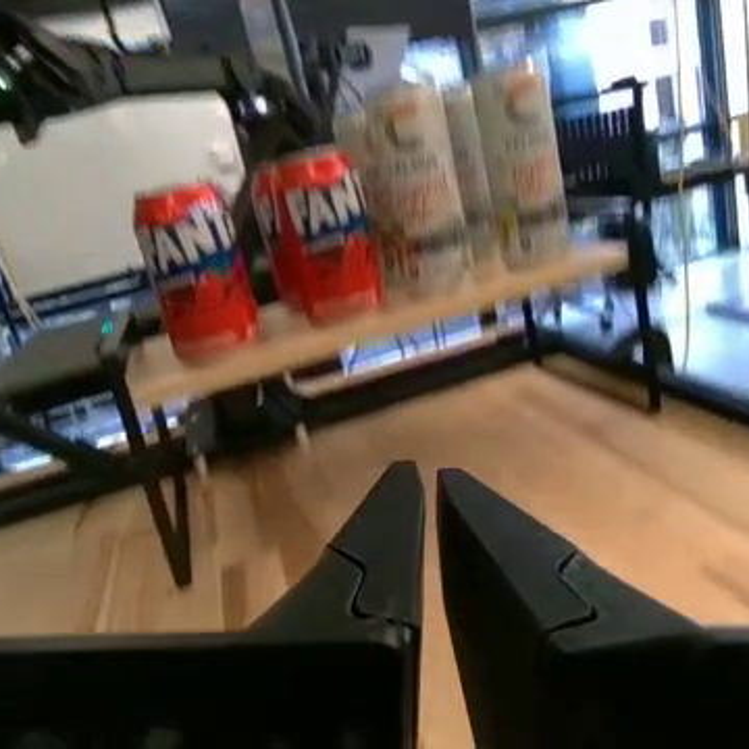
teleop here, will the red can seen at (184, 219) fit between the pads at 3.5 cm open? Yes or no? -> no
Compute the norm of the vector from the red can seen at (184, 219) to the shelf board seen at (294, 344). Use centimeters. -> 11.2
distance from camera to the shelf board seen at (294, 344)? Use centimeters. -> 48.0
Looking at this photo, what's the depth of the red can seen at (184, 219)? Use centimeters. -> 44.4
